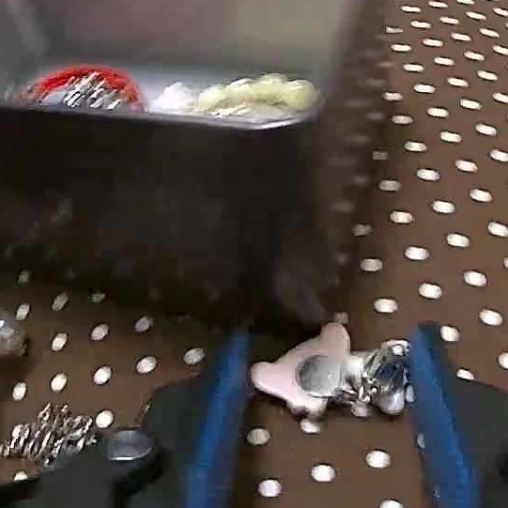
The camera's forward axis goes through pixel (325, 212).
Input: From the gripper camera's point of view, where exactly is the pink charm? Please answer with x, y, z in centimetres using the axes x right, y down, z forward.
Output: (-0.4, 4.2, 13.1)
